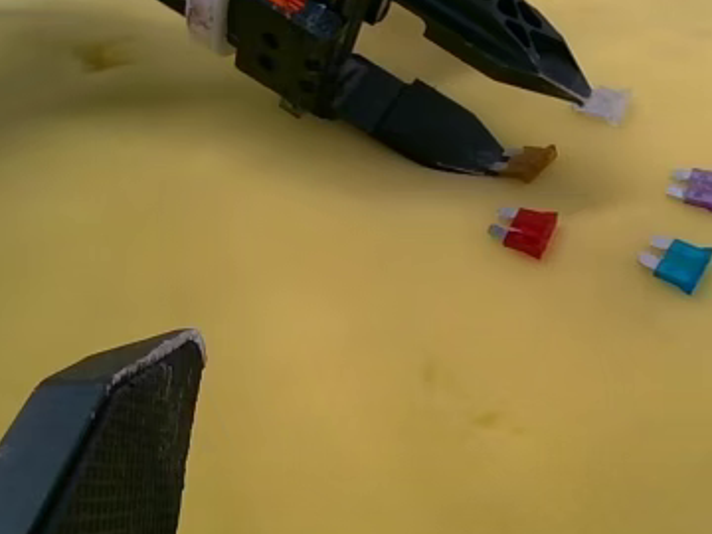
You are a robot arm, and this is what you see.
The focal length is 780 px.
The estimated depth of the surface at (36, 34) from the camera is 32.1 cm.
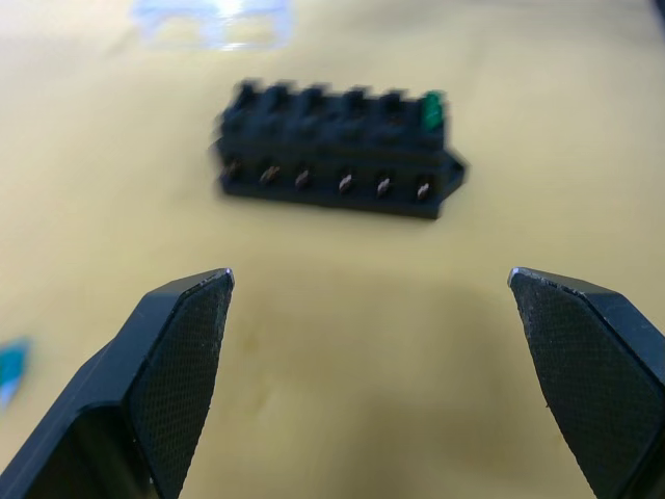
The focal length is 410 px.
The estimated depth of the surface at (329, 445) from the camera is 10.2 cm.
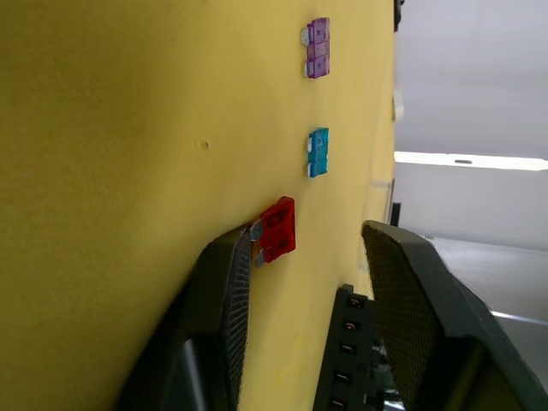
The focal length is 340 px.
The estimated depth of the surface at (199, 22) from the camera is 6.1 cm.
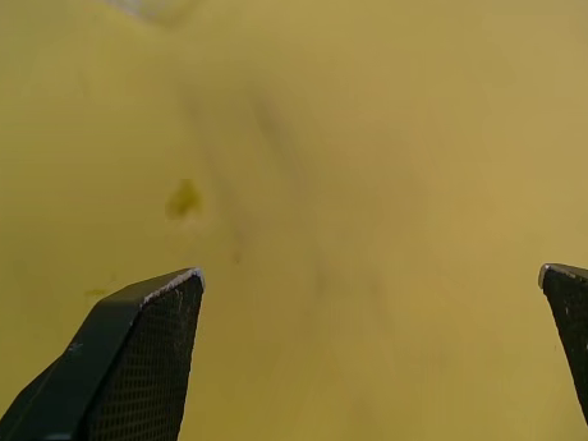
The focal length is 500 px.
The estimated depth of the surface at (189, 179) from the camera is 21.3 cm.
